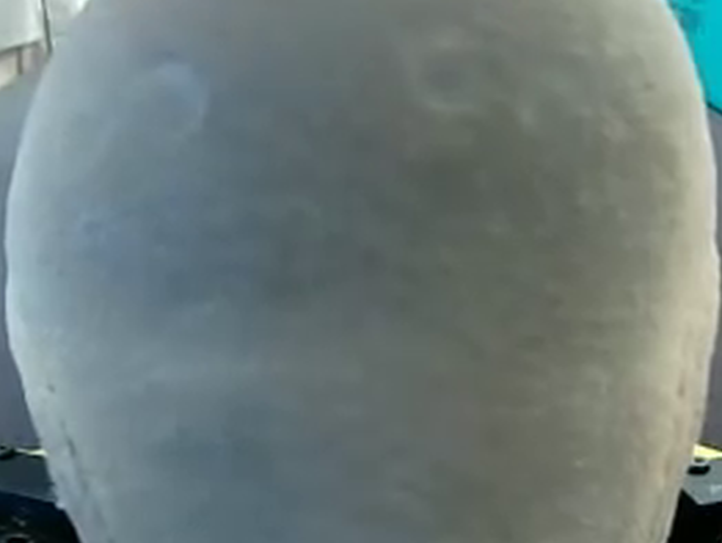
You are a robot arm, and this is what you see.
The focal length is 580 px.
- In terms of distance to the camera, which is greater: the spot at pixel (717, 86) or the spot at pixel (86, 246)?
= spot at pixel (717, 86)
- What distance is the spot at pixel (367, 475) from the camera at in inches?
= 1.7
- If I'm looking through this camera, how far away is the spot at pixel (464, 75) in inches?
= 1.6
- What is the distance between the camera and the spot at pixel (591, 359) in inches?
= 1.8
